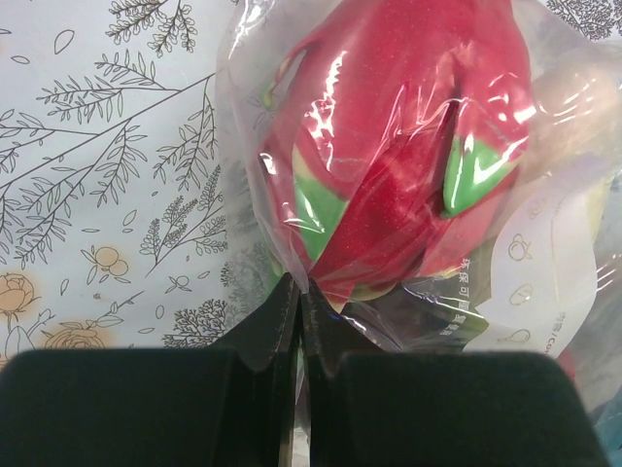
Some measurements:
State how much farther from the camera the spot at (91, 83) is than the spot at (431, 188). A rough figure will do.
36 mm.

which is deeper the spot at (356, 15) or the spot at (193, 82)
The spot at (193, 82).

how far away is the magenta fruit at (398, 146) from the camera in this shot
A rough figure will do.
118 mm.

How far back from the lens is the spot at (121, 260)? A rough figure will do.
181 mm.

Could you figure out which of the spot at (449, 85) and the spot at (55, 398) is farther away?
The spot at (449, 85).

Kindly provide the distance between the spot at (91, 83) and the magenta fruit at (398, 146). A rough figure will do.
131 mm.

